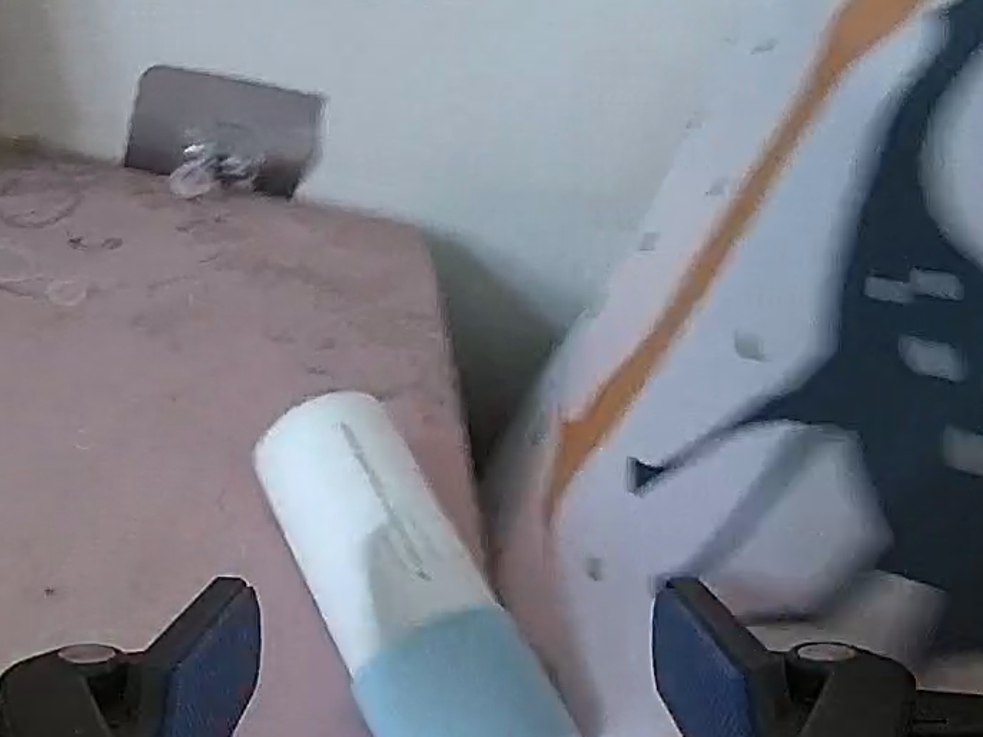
Prompt: With the light blue cap at (x=468, y=717) as reference, answer right or left: where is the wall hook in the image?
Response: left

Prompt: In the image, is the wall hook down or up with respect to the light blue cap at (x=468, y=717)?
Response: up

Prompt: What is the depth of the wall hook relative to the light blue cap at (x=468, y=717), as seen from the camera: closer or farther?
Response: farther

